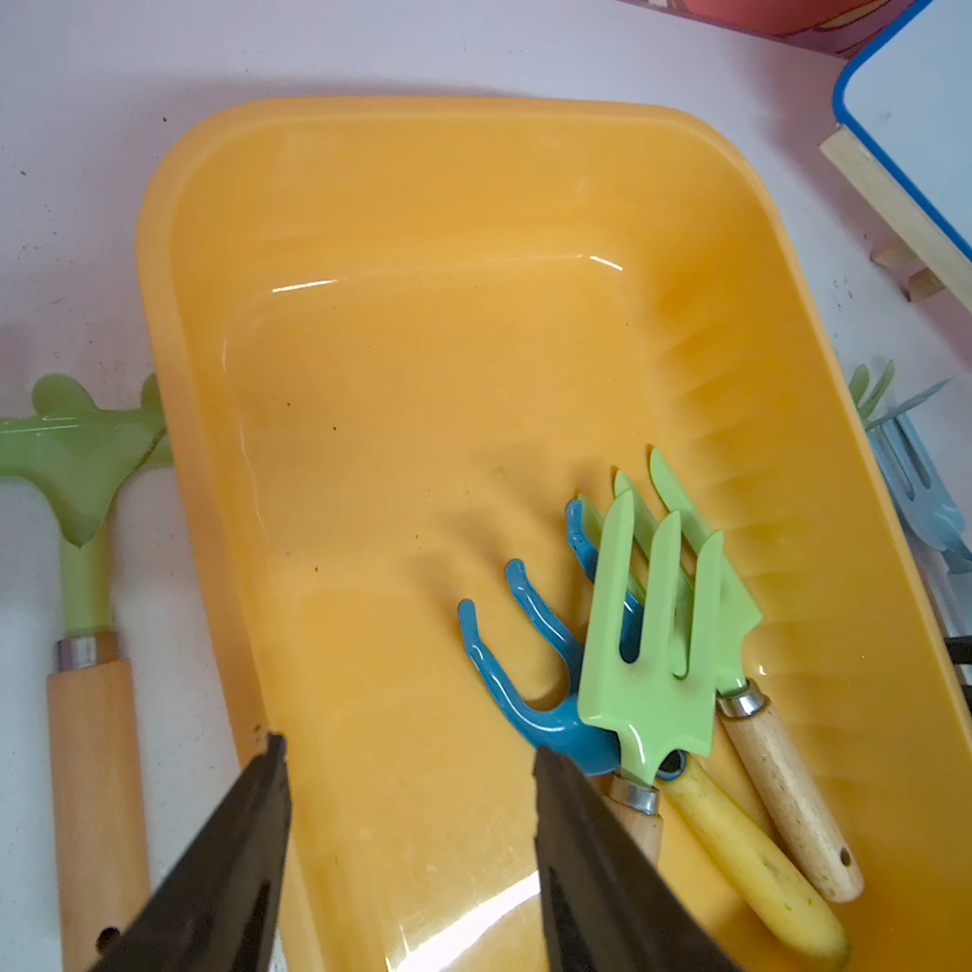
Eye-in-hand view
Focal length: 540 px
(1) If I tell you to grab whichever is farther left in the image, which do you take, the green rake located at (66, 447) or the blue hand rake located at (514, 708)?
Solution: the green rake
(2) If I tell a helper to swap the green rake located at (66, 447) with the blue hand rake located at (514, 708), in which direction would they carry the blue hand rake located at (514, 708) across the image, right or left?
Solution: left
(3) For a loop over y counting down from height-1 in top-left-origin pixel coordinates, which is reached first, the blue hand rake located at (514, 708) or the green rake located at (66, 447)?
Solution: the blue hand rake
